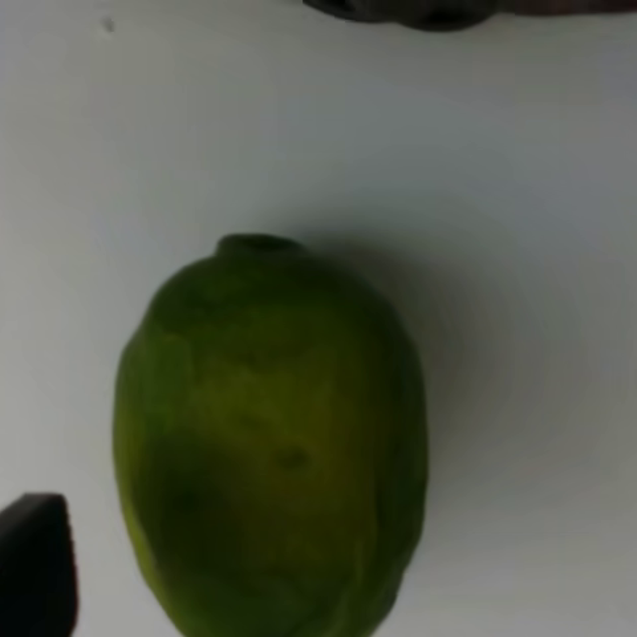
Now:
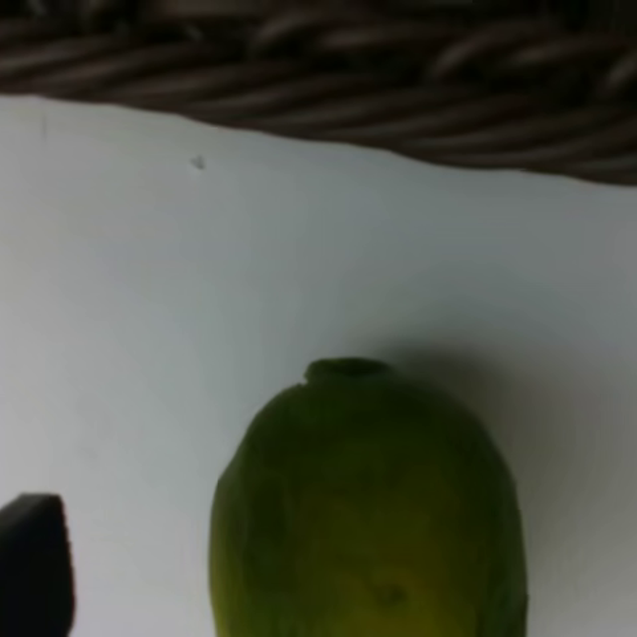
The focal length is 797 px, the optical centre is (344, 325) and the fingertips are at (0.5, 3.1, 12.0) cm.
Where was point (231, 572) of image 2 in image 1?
[133, 434]
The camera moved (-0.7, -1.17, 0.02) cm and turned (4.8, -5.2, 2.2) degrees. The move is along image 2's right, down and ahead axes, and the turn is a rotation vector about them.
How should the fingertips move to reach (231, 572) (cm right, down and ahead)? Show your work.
Same point in image 1: (133, 434)
Lens distortion: small
Corrected for the turn = (133, 434) rotated by (-4.8, 5.2, -2.2) degrees = (212, 507)
Disparity in y = 507 − 572 = -65 px
Pixels from centre = 507 − 325 = 182 px
Depth = (focal length × move down − pixels from centre × move ahead) ÷ disparity = (797 × (-1.17) − 182 × 0.02) ÷ (-65) = (-932.49 − 3.64) ÷ (-65) = -936.13 ÷ (-65) = 14.4 cm
Right of the camera = (x − centre x) × depth ÷ focal length = (231 − 344) × 14.4 ÷ 797 = -2.0 cm
Down from the camera = (y − centre y) × depth ÷ focal length = (572 − 325) × 14.4 ÷ 797 = 4.5 cm
Offset = (right, down, depth) − fingertips = (-2.0, 4.5, 14.4) − (0.5, 3.1, 12.0) = (-2.5, 1.4, 2.4) cm
Would the fingertips close on that exact spot? no
